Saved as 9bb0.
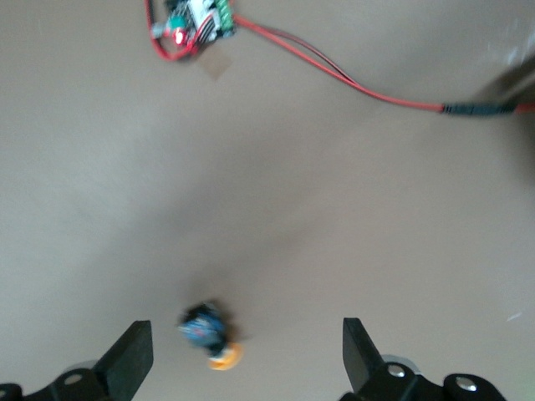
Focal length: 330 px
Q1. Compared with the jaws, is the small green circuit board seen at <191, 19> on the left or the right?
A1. left

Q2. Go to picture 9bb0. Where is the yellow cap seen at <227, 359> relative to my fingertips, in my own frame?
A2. 4.2 cm to the left, 14.2 cm down and 20.9 cm forward

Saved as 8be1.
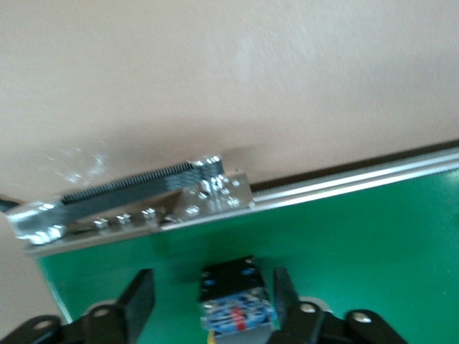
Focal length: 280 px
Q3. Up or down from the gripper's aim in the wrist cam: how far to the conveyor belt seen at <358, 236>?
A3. 2.5 cm up

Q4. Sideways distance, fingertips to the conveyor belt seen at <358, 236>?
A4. 8.6 cm to the right

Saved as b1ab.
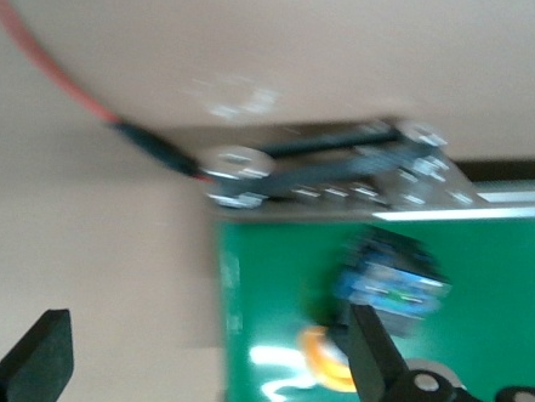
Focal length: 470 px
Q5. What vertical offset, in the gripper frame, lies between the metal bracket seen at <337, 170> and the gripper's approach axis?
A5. 4.1 cm up

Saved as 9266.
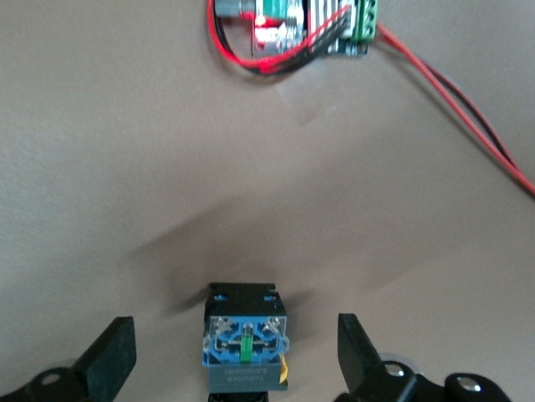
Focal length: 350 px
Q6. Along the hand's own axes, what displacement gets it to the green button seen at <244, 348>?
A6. 0.4 cm to the right, 0.3 cm down and 1.8 cm back

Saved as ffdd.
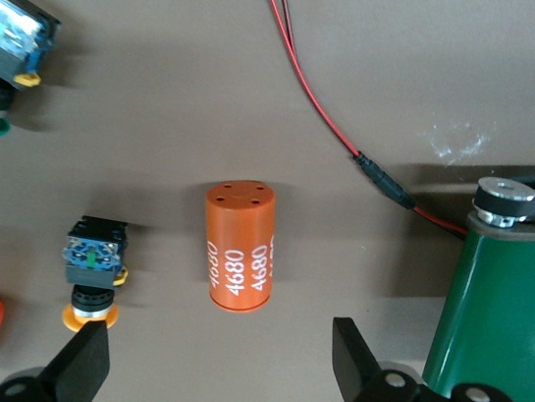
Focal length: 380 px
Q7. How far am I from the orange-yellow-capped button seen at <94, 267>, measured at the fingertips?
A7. ~13.2 cm

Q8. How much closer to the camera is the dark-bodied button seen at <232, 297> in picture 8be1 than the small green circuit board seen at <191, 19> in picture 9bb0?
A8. 10.6 cm

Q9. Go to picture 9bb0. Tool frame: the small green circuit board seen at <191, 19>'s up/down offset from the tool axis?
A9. 19.7 cm up

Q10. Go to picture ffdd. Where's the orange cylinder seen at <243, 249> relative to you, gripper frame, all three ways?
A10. 0.8 cm to the right, 1.5 cm up and 7.5 cm forward

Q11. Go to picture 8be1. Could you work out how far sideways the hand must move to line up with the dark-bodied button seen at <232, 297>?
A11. 1.1 cm to the right

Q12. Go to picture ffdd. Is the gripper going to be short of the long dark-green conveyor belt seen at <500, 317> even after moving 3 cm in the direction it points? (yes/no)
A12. yes

